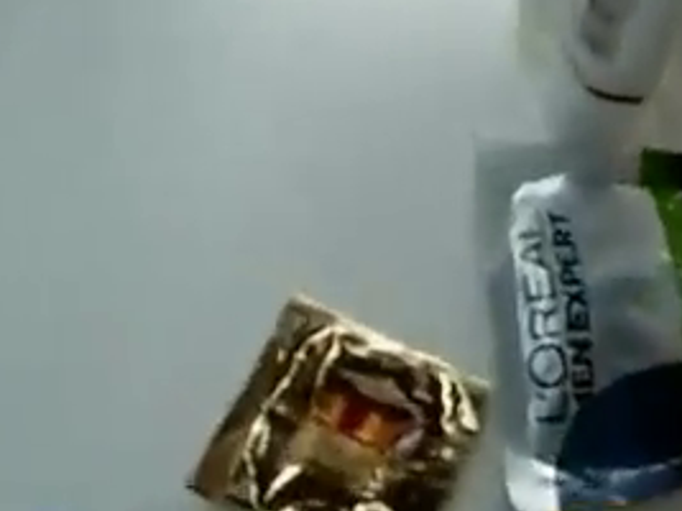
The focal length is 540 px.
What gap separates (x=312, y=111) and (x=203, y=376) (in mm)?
98

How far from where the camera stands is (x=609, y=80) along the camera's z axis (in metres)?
0.140

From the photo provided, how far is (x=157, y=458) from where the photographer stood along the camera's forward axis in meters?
0.139

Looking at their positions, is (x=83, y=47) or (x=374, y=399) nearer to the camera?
(x=374, y=399)

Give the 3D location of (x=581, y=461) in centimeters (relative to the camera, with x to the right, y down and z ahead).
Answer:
(6.8, 5.5, 13.2)

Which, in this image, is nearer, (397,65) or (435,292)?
(435,292)

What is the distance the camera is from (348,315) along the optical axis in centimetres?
15.5

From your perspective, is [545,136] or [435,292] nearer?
[435,292]

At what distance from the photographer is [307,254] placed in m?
0.164

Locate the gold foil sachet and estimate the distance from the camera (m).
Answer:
[341, 443], 0.139 m

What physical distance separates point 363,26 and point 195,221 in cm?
10.5

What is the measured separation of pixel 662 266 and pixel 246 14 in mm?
186

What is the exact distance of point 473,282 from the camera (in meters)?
0.158

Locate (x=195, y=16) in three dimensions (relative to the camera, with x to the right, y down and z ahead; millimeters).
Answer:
(-61, -105, 213)

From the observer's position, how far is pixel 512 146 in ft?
0.581

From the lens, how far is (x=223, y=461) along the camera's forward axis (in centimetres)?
13.8

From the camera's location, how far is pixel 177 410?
14.5cm

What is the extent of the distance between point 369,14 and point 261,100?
0.205ft
